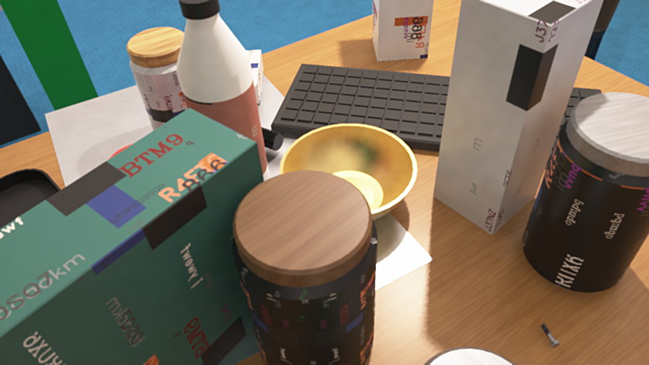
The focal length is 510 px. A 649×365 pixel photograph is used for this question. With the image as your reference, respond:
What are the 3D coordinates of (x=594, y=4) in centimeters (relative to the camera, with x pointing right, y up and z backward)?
(18.3, 12.0, -34.5)

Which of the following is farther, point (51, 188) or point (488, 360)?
point (51, 188)

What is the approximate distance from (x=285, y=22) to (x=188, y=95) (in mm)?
2235

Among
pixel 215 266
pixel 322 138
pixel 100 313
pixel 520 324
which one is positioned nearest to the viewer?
pixel 100 313

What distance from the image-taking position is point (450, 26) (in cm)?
73.5

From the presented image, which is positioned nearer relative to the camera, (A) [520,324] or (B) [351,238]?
(B) [351,238]

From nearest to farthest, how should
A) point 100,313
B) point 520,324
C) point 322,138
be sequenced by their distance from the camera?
point 100,313 < point 520,324 < point 322,138

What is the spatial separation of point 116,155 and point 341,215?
0.455 feet

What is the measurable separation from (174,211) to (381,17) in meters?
0.446

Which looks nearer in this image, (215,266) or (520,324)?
(215,266)

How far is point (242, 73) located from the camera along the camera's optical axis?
422mm

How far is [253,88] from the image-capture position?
451mm

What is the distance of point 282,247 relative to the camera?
0.280m

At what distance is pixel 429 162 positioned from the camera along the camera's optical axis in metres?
0.531

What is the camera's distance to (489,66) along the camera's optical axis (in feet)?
1.206

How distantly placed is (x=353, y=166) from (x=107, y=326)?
30.3cm

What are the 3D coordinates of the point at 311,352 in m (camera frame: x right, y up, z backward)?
(-0.008, -0.107, -0.320)

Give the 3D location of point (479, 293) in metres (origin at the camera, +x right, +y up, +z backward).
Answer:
(0.126, -0.091, -0.416)

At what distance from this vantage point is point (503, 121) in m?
0.383

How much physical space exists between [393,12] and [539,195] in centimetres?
32.8

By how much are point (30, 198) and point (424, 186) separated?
396 millimetres

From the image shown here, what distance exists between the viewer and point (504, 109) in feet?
1.236

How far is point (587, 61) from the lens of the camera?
65.2 centimetres
